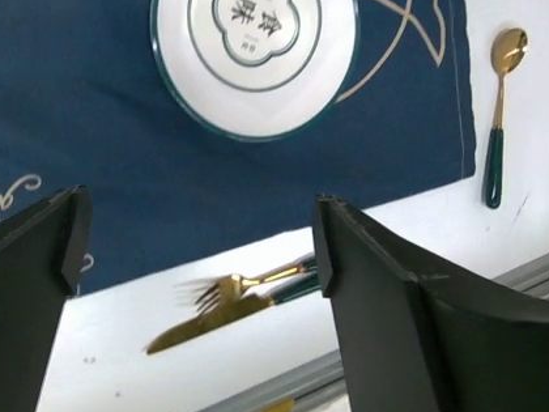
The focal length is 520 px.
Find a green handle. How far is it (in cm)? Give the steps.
Pixel: (496, 141)
Opposite edges: (492, 208), (495, 128)
Size in the image = √((495 - 492)² + (208 - 128)²) = 80 px
Real size ≈ 8.3 cm
Depth = focal length · real size / size in the image = 520 · 8.3 / 80 = 54.0 cm
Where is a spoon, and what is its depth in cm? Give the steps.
Pixel: (510, 47)
Opposite edges: (484, 197), (513, 29)
Size in the image = √((513 - 484)² + (197 - 29)²) = 170 px
Real size ≈ 17.5 cm
Depth = focal length · real size / size in the image = 520 · 17.5 / 170 = 53.5 cm
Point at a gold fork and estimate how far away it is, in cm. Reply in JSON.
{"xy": [228, 289], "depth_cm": 43.6}
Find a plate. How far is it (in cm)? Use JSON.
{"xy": [254, 8], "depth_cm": 40.5}
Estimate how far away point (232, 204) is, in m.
0.422
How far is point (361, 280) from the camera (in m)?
0.109
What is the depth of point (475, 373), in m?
0.060
